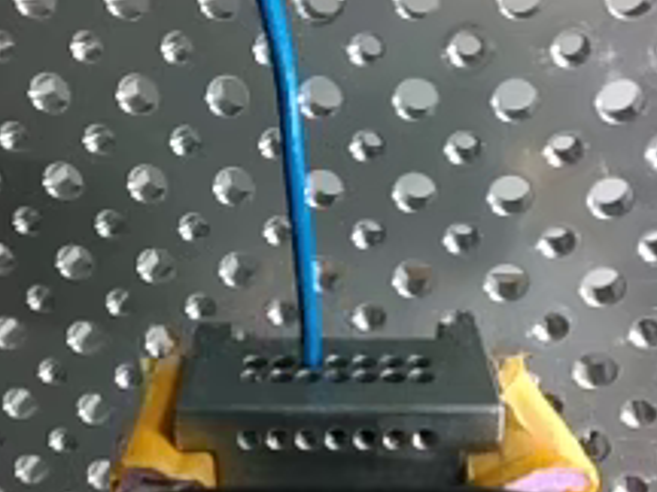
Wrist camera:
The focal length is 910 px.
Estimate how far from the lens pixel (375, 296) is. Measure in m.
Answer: 0.206 m.
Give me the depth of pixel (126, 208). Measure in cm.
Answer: 20.9 cm.
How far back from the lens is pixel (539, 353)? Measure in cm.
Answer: 20.5 cm.
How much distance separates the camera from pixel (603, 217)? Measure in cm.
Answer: 19.1 cm.
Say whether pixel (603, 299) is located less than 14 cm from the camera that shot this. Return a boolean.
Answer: False
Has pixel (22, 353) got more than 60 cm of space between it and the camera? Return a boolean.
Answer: False
